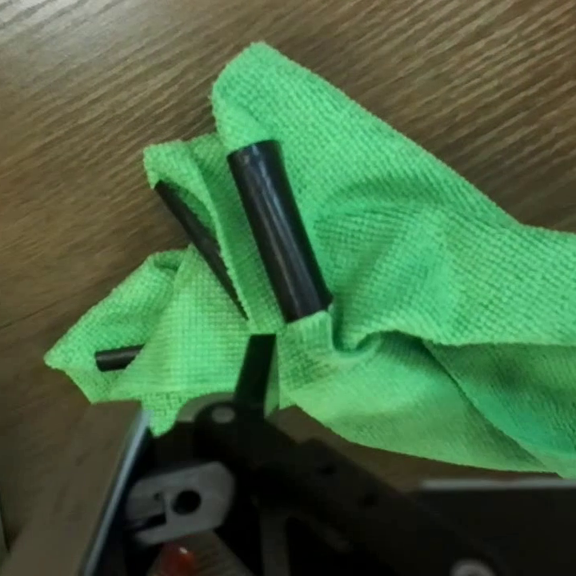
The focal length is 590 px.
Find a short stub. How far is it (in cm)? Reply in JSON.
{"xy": [117, 358], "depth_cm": 20.2}
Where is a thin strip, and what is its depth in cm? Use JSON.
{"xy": [199, 242], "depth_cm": 18.2}
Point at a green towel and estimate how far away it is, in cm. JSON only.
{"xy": [484, 271], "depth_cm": 17.5}
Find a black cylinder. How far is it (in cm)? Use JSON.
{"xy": [280, 233], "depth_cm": 16.3}
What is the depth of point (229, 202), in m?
0.177
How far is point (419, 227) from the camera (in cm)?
17.7
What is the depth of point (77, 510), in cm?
8.8
